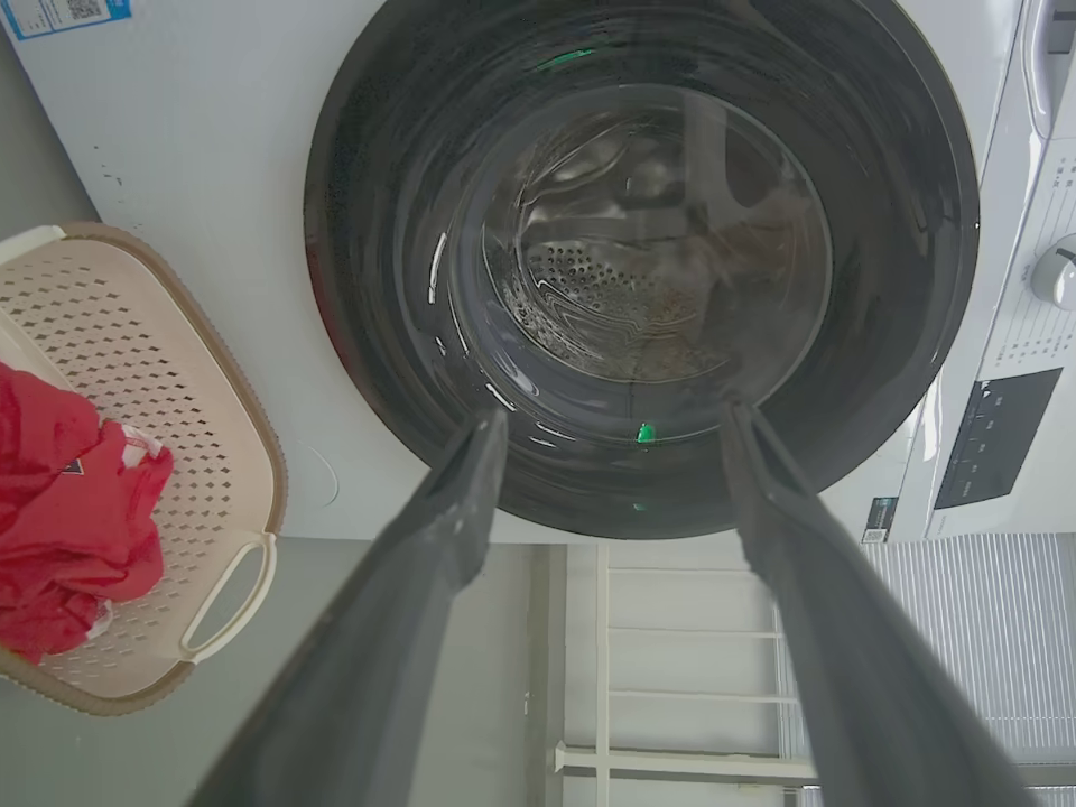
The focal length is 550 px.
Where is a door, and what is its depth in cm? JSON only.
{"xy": [917, 259], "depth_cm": 39.2}
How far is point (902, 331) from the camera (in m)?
0.422
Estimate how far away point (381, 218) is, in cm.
41.0
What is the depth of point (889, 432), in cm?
46.5
